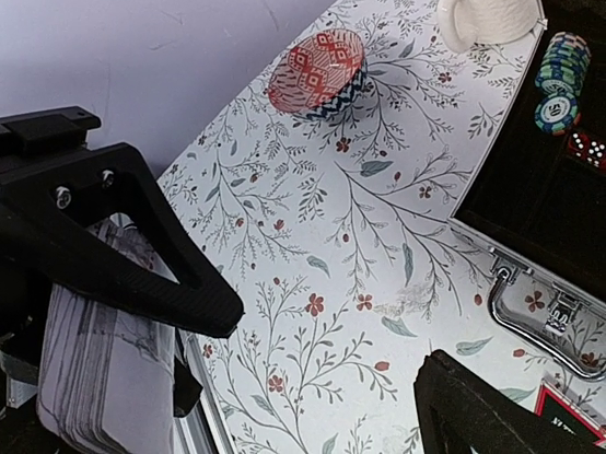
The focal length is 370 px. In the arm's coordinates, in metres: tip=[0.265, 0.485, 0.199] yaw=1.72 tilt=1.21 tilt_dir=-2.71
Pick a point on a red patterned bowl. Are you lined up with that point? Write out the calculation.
Red patterned bowl: pixel (317, 79)
Where the gripper would land if lowered straight down: (427, 398)
Error right in the picture ≈ -0.031 m
Error up in the picture ≈ 0.348 m
Picture right, in the arm's axes = (cos(yaw), sin(yaw)) = (cos(1.72), sin(1.72)) = (-0.149, 0.989)
Picture up, in the arm's axes = (-sin(yaw), cos(yaw)) = (-0.989, -0.149)
Move = error right × picture right + error up × picture up = -0.031 × (-0.149, 0.989) + 0.348 × (-0.989, -0.149) = (-0.340, -0.083) m
Target = tip + move = (0.265, 0.485) + (-0.340, -0.083) = (-0.075, 0.402) m
Length of the move = √((-0.340)² + (-0.083)²) = 0.350 m
Lined up (within 0.02 m)? 0.350 ≥ 0.02, so no
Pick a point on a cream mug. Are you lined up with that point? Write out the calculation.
Cream mug: pixel (488, 4)
Where the gripper would land if lowered straight down: (427, 398)
Error right in the picture ≈ 0.168 m
Error up in the picture ≈ 0.273 m
Picture right, in the arm's axes = (cos(yaw), sin(yaw)) = (cos(1.72), sin(1.72)) = (-0.149, 0.989)
Picture up, in the arm's axes = (-sin(yaw), cos(yaw)) = (-0.989, -0.149)
Move = error right × picture right + error up × picture up = 0.168 × (-0.149, 0.989) + 0.273 × (-0.989, -0.149) = (-0.295, 0.125) m
Target = tip + move = (0.265, 0.485) + (-0.295, 0.125) = (-0.030, 0.610) m
Length of the move = √((-0.295)² + 0.125²) = 0.320 m
Lined up (within 0.02 m)? 0.320 ≥ 0.02, so no
